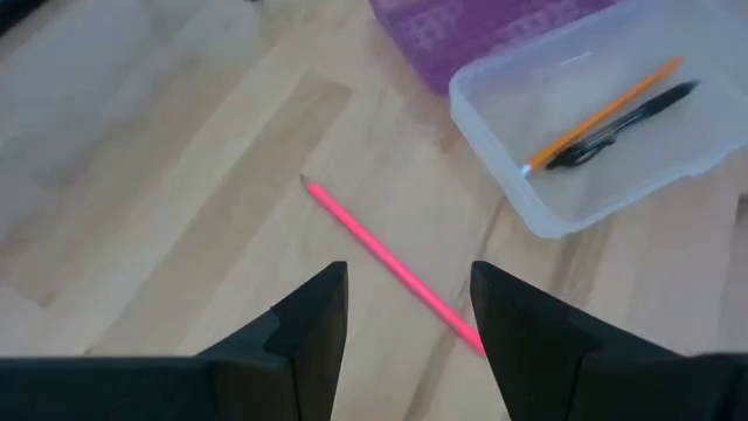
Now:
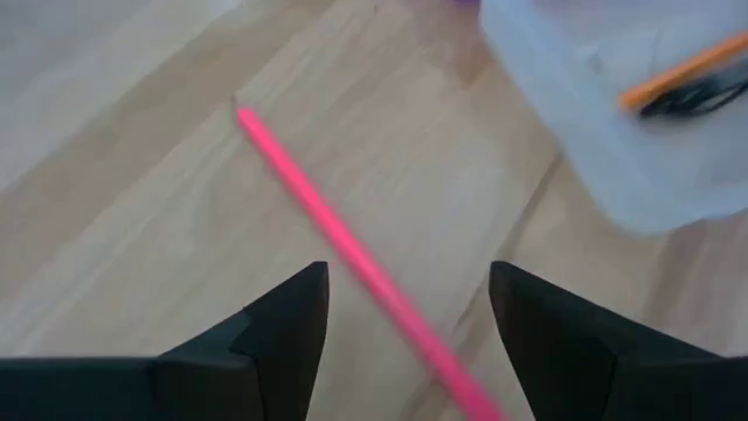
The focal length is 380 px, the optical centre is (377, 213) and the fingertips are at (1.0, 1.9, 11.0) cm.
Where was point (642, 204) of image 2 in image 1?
[546, 223]
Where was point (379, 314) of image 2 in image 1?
[413, 297]
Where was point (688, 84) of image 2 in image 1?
[571, 147]
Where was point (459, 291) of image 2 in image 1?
[456, 279]
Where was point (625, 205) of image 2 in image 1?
[538, 224]
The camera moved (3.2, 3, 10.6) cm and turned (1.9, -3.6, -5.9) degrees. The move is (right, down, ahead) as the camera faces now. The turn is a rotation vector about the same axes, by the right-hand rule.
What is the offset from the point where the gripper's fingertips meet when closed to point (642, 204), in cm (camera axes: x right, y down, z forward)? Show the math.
In image 1: (546, 223)
Lens distortion: small
Corrected for the turn = (546, 223) rotated by (-1.9, 3.6, 5.9) degrees = (573, 255)
Shift in x = 573 − 642 = -69 px
Pixels from centre = 573 − 377 = 196 px
Depth = (focal length × move right − pixels from centre × move ahead) / shift = (380 × 3.2 − 196 × 10.6) / (-69) = (1216 − 2077.6) / (-69) = -861.6 / (-69) = 12.5 cm
Right of the camera = (x − centre x) × depth / focal length = (642 − 377) × 12.5 / 380 = 8.7 cm
Down from the camera = (y − centre y) × depth / focal length = (204 − 213) × 12.5 / 380 = -0.3 cm
Offset = (right, down, depth) − fingertips = (8.7, -0.3, 12.5) − (1.0, 1.9, 11.0) = (7.7, -2.2, 1.5) cm
Would closing now pinch that exact spot? no
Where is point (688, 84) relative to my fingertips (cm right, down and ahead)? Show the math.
In image 1: (571, 147)
Lens distortion: small
Corrected for the turn = (571, 147) rotated by (-1.9, 3.6, 5.9) degrees = (607, 180)
Shift in y = 180 − 84 = 96 px
Pixels from centre = 180 − 213 = -33 px
Depth = (focal length × move down − pixels from centre × move ahead) / shift = (380 × 3 − (-33) × 10.6) / 96 = (1140 − (-349.8)) / 96 = 1489.8 / 96 = 15.5 cm
Right of the camera ≈ 12.9 cm
Down from the camera ≈ -5.3 cm
Offset = (right, down, depth) − fingertips = (12.9, -5.3, 15.5) − (1.0, 1.9, 11.0) = (11.9, -7.2, 4.5) cm
Would closing now pinch that exact spot? no
